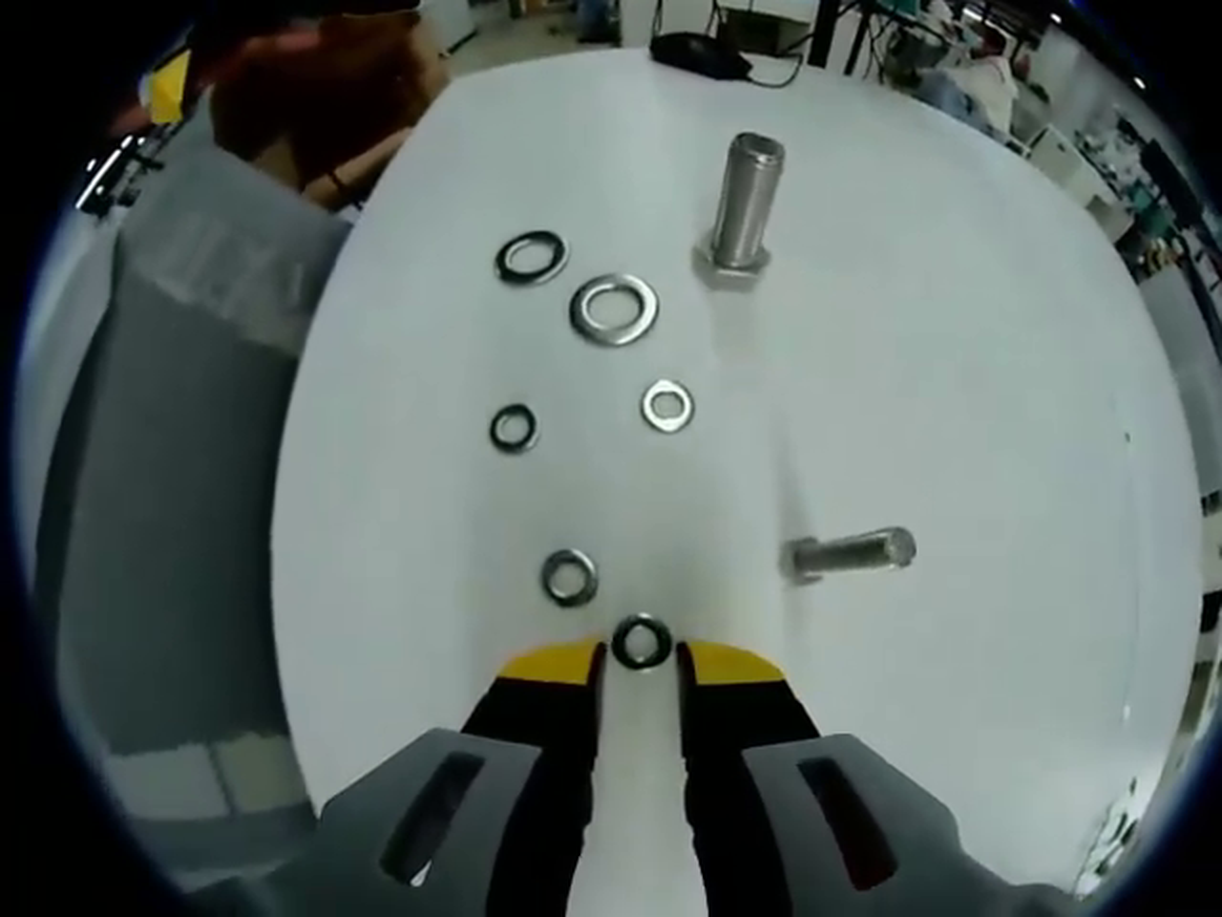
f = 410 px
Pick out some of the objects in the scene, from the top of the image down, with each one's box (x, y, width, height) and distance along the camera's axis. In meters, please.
- silver metal bolt: [695, 134, 90, 151]; 0.142 m
- silver metal bolt: [783, 527, 133, 56]; 0.118 m

